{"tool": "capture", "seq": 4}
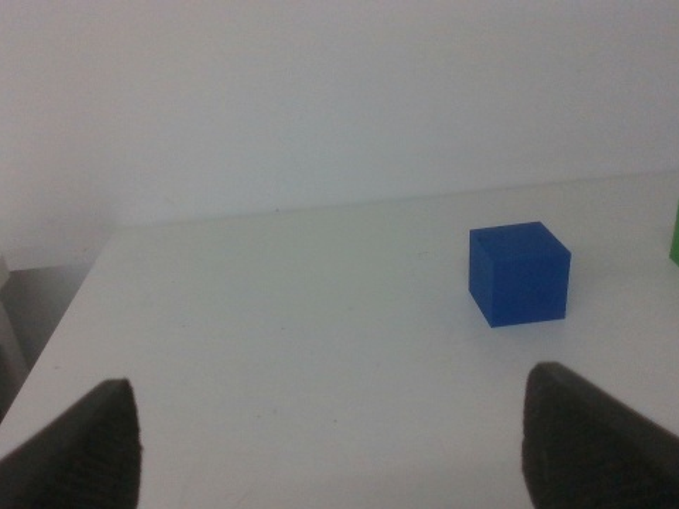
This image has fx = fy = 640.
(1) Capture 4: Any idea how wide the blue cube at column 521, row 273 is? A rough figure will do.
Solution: 69 mm
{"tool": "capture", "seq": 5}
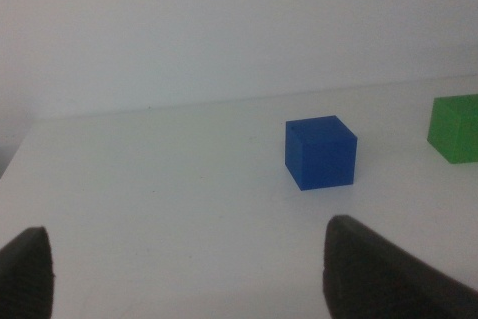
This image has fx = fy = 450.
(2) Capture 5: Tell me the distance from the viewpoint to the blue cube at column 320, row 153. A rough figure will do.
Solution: 420 mm
